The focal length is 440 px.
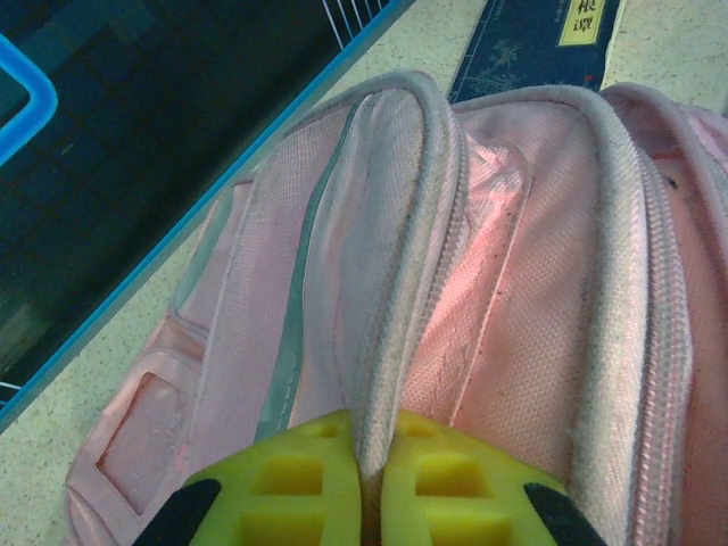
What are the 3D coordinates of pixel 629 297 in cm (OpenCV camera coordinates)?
(4.8, 0.5, 8.0)

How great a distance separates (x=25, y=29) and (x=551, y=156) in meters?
0.382

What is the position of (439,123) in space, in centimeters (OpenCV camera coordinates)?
(1.5, -3.0, 9.0)

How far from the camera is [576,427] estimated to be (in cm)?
7.7

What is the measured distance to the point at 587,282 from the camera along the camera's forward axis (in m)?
0.086

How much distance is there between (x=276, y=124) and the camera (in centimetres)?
49.6

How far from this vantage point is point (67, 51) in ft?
1.102

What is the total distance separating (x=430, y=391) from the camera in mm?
92

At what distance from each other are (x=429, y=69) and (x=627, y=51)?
0.591 ft

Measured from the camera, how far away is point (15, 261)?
380 millimetres

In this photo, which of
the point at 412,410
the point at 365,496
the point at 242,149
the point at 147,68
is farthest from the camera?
the point at 242,149

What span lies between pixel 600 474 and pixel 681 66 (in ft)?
1.422

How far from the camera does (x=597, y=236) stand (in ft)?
0.287

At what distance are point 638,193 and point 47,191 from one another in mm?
435

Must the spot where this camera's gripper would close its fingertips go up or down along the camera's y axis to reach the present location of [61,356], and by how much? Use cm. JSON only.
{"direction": "down", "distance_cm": 5.0}

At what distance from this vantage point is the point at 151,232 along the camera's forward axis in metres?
0.465

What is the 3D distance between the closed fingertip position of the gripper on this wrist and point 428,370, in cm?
1.8

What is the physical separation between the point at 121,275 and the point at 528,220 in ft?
1.522

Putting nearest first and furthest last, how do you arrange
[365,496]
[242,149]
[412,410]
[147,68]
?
[365,496] < [412,410] < [147,68] < [242,149]

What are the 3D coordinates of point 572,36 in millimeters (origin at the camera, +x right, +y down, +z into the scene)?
(189, -213, 397)

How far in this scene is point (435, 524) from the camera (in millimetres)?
57

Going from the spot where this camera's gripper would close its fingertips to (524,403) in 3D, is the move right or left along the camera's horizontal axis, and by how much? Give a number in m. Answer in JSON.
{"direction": "right", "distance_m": 0.030}

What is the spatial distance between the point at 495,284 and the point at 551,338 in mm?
17

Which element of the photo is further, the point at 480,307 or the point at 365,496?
the point at 480,307

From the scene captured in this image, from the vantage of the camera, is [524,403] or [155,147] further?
[155,147]

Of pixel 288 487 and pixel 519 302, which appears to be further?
pixel 519 302

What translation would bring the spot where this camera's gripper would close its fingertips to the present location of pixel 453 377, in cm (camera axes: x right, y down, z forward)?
(1.8, -1.2, 0.1)
